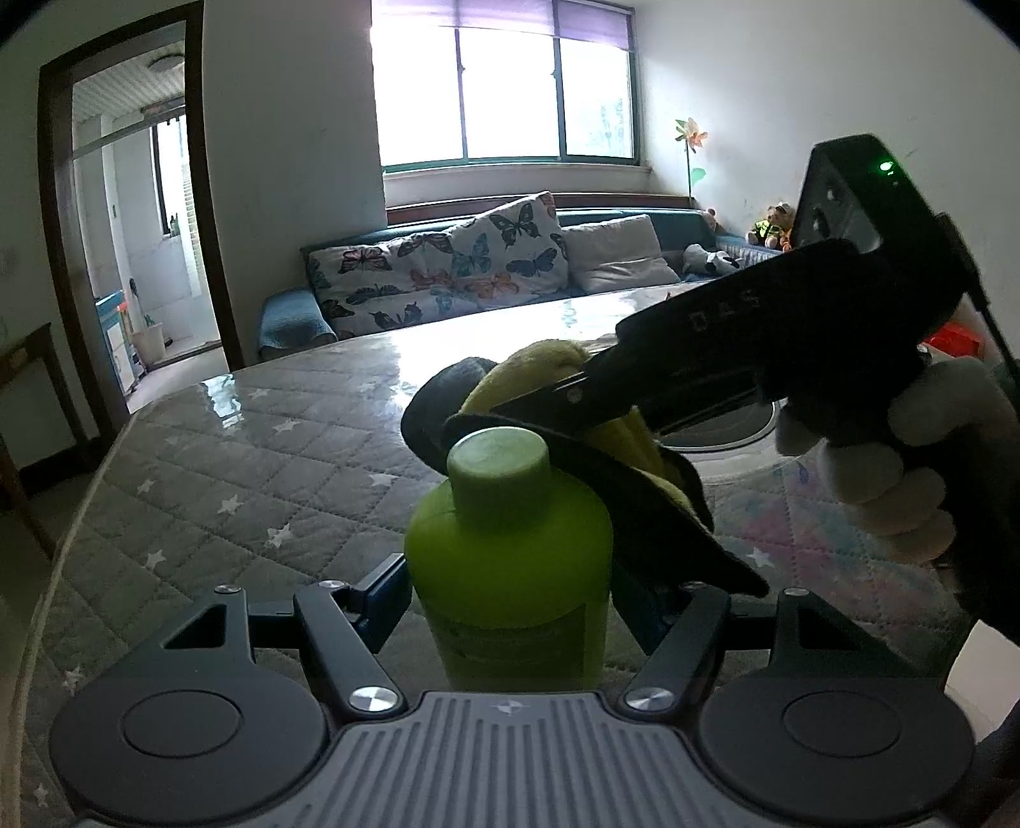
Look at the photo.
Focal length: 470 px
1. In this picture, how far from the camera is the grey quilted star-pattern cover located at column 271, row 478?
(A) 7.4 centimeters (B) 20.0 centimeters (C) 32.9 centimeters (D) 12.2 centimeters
(C)
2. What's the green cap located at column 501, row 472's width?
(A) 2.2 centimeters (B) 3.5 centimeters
(A)
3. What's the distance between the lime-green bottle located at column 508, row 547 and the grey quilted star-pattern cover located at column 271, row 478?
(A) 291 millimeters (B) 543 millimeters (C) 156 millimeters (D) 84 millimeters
(A)
